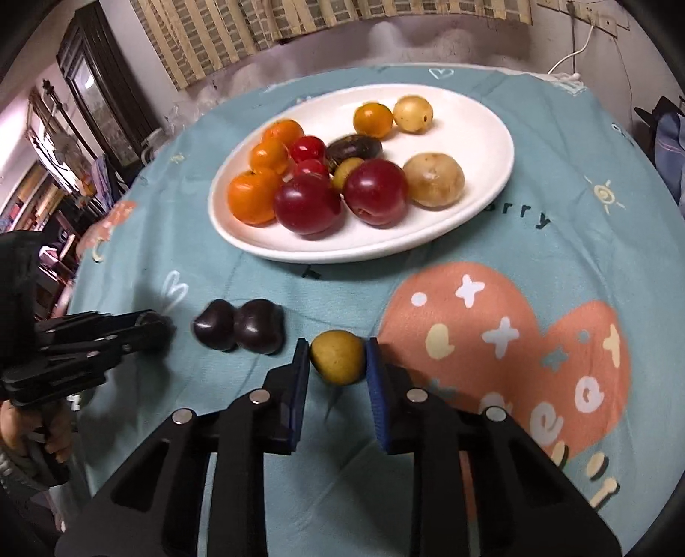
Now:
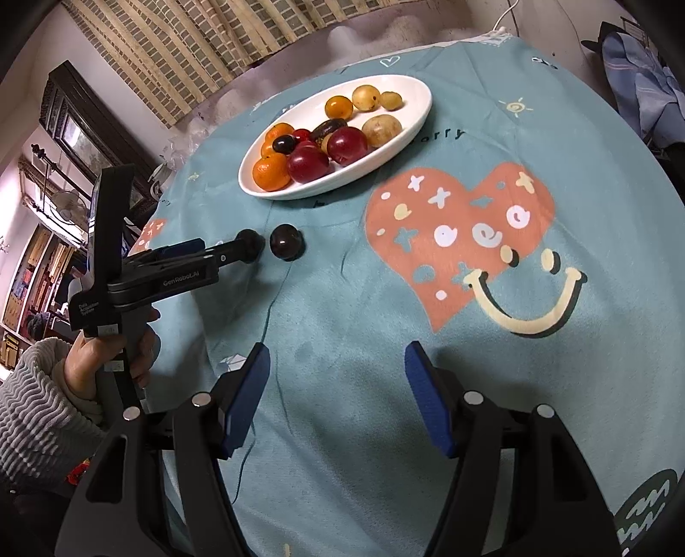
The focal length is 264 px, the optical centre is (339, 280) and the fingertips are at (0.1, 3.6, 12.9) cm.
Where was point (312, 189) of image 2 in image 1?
[305, 251]
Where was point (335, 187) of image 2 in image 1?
[344, 260]
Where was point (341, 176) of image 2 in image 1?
[356, 249]
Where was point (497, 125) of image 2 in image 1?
[588, 219]
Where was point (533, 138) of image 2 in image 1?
[627, 261]
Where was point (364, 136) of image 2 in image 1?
[406, 181]
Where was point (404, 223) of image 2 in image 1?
[440, 367]
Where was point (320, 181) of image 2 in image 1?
[320, 244]
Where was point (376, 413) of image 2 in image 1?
out of view
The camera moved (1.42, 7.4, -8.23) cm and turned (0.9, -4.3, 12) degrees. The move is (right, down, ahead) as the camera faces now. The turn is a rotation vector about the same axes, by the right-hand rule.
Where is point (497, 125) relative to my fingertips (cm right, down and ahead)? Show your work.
Same point in image 1: (588, 219)
Lens distortion: too large to triangulate
Estimated depth ≈ 18.4 cm
Right of the camera ≈ 15.0 cm
Down from the camera ≈ -14.7 cm
Offset = (right, down, depth) - fingertips = (15.0, -14.7, 18.4) - (0.1, 3.6, 12.9) = (14.9, -18.3, 5.5) cm
If I closed now, would that point be between the fingertips? no
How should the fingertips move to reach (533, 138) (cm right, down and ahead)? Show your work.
Same point in image 1: (627, 261)
Lens distortion: too large to triangulate
Estimated depth ≈ 15.9 cm
Right of the camera ≈ 17.0 cm
Down from the camera ≈ -12.5 cm
Offset = (right, down, depth) - fingertips = (17.0, -12.5, 15.9) - (0.1, 3.6, 12.9) = (16.9, -16.1, 3.0) cm
If I closed now, would that point be between the fingertips? no
